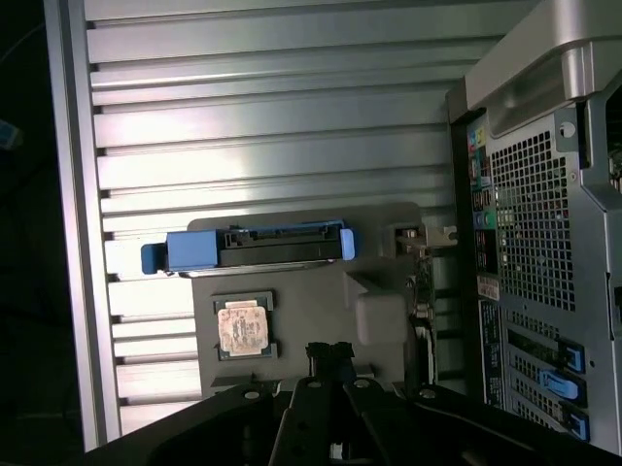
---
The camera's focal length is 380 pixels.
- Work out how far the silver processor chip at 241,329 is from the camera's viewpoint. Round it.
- 34 centimeters
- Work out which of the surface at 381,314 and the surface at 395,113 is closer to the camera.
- The surface at 381,314
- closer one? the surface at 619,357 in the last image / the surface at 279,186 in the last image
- The surface at 619,357 in the last image
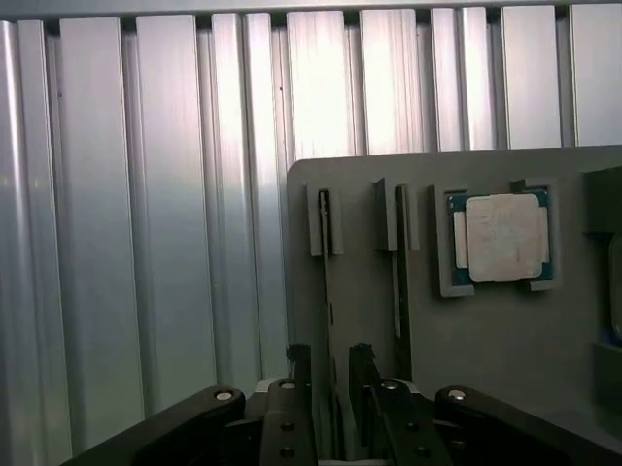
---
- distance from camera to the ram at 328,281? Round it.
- 20 centimeters
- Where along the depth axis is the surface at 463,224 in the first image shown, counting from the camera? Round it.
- 35 centimeters
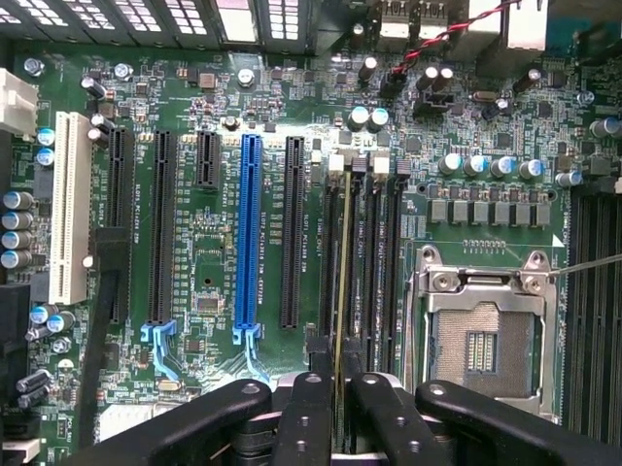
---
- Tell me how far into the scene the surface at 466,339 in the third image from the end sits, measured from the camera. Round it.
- 36 centimeters
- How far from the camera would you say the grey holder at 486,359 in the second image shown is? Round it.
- 20 centimeters
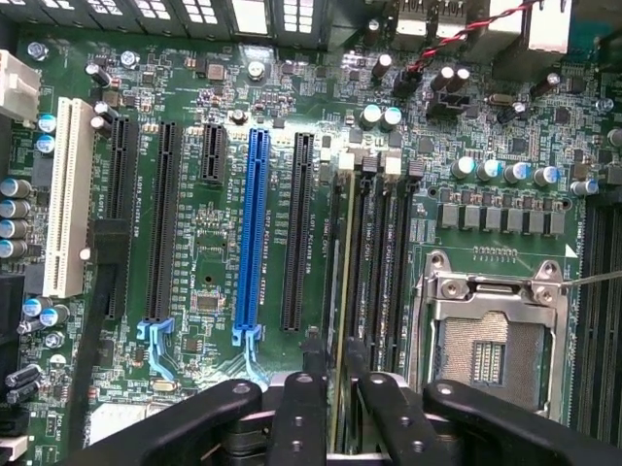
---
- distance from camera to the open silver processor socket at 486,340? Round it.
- 18 centimeters
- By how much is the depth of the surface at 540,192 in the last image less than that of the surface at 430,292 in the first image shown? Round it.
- 10 centimeters
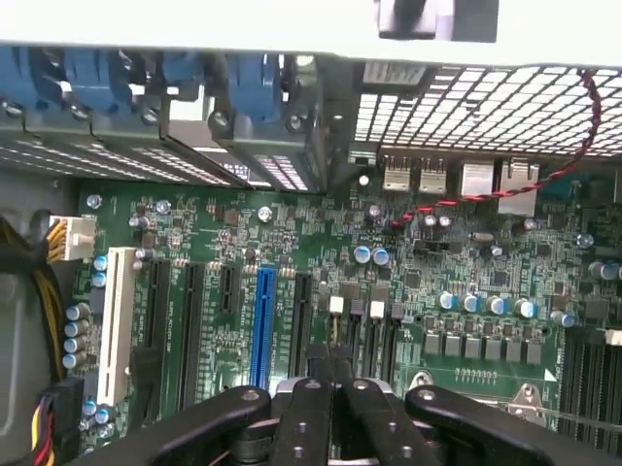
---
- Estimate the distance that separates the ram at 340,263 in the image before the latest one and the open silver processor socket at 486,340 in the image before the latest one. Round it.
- 8 centimeters
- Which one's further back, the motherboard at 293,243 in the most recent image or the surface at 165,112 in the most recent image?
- The motherboard at 293,243 in the most recent image
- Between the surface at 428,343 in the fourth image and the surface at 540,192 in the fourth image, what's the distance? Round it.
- 9 centimeters
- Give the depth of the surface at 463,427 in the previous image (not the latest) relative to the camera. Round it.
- 9 centimeters
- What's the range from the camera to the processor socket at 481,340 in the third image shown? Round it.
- 19 centimeters
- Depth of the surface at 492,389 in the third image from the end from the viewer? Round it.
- 19 centimeters
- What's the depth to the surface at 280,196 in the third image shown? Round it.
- 19 centimeters
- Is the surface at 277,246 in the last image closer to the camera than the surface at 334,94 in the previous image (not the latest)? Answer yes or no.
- No
